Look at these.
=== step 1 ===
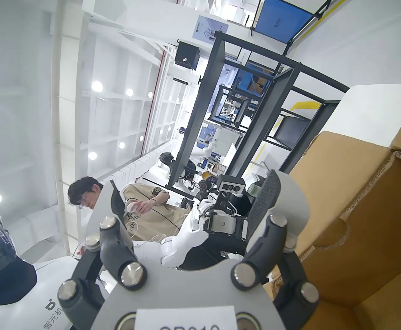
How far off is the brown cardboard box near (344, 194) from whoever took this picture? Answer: 17.1 centimeters
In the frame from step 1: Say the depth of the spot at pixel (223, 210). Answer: 39.2 centimeters
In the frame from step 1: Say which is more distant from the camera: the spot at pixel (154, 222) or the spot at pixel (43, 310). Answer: the spot at pixel (154, 222)
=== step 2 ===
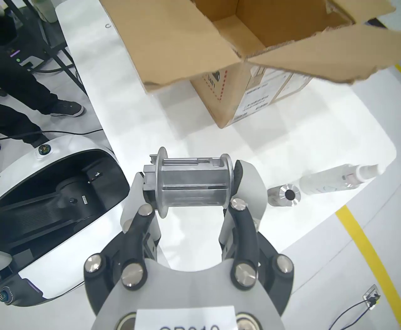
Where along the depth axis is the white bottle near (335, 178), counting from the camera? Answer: 22.9 centimeters
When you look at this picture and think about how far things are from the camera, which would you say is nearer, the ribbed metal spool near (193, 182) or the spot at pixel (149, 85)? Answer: the ribbed metal spool near (193, 182)
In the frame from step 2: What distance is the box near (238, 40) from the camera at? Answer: 38.9 centimeters
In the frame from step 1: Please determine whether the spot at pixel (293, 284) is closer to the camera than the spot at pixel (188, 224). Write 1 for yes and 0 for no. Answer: 1
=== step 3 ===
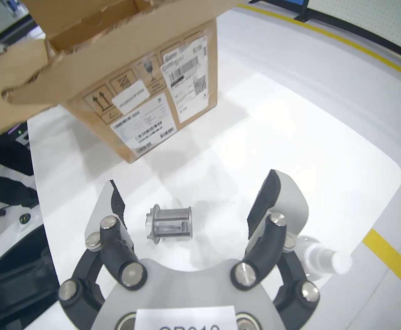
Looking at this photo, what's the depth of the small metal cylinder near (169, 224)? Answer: 19.7 centimeters
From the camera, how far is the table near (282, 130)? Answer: 29.2 centimeters
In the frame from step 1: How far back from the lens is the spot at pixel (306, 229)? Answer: 20.9 centimeters
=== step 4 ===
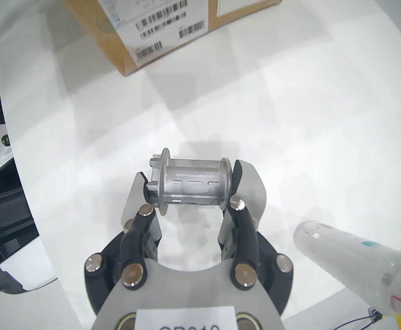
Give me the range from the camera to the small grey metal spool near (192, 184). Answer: 10.1 centimeters
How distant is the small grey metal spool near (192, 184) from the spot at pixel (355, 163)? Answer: 19.8 centimeters
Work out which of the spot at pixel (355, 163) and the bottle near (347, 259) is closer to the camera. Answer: the bottle near (347, 259)
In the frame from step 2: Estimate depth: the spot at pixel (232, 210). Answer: 8.2 centimeters
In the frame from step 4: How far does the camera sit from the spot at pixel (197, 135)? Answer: 18.2 centimeters
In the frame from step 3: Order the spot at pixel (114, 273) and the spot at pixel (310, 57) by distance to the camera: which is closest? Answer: the spot at pixel (114, 273)
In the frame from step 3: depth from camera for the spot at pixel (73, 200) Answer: 29.1 centimeters
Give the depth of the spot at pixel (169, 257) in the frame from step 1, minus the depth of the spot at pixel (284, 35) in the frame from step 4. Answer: 38.6 centimeters
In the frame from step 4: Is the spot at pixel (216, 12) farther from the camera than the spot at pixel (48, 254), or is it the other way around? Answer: the spot at pixel (48, 254)
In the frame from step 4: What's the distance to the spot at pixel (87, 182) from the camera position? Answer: 19.1 centimeters
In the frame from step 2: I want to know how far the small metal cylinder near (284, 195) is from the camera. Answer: 26.4 centimeters
